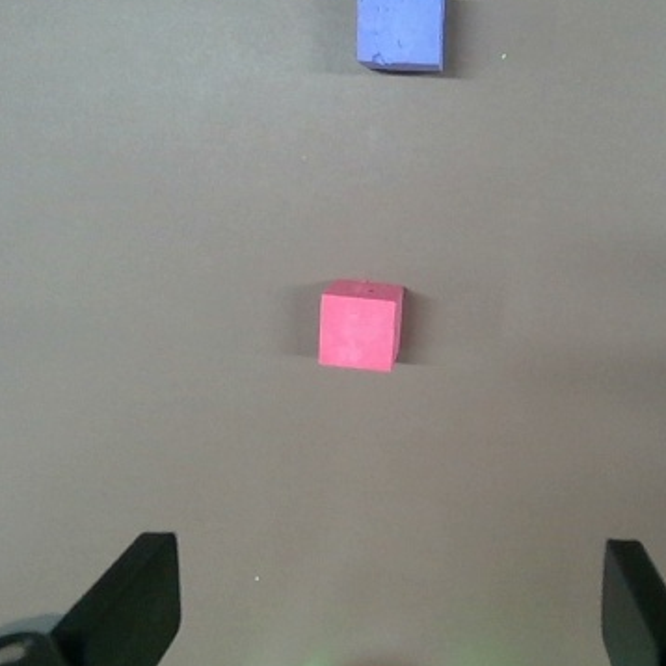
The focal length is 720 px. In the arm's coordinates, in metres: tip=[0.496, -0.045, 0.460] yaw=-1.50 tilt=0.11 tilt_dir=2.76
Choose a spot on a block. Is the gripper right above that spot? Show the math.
Block: pixel (400, 10)
Where the gripper would land: (451, 279)
Offset right in the image ≈ -0.031 m
Offset up in the image ≈ 0.207 m
Image right, in the arm's axes = (cos(yaw), sin(yaw)) = (cos(-1.50), sin(-1.50)) = (0.071, -0.997)
Image up, in the arm's axes = (-sin(yaw), cos(yaw)) = (0.997, 0.071)
Move = offset right × image right + offset up × image up = -0.031 × (0.071, -0.997) + 0.207 × (0.997, 0.071) = (0.204, 0.046) m
Target = tip + move = (0.496, -0.045) + (0.204, 0.046) = (0.700, 0.001) m
Distance to move = √(0.204² + 0.046²) = 0.209 m
Lined up (within 0.02 m)? 0.209 ≥ 0.02, so no
